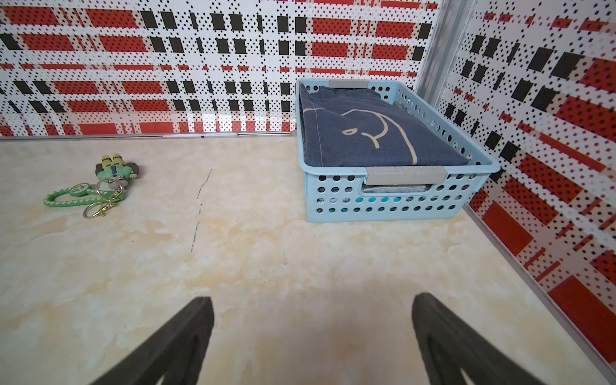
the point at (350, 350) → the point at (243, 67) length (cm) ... 45.0
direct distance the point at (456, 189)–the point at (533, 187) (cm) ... 12.7
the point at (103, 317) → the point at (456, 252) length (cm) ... 35.0
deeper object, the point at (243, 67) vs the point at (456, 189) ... point at (243, 67)
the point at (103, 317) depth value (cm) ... 18.4
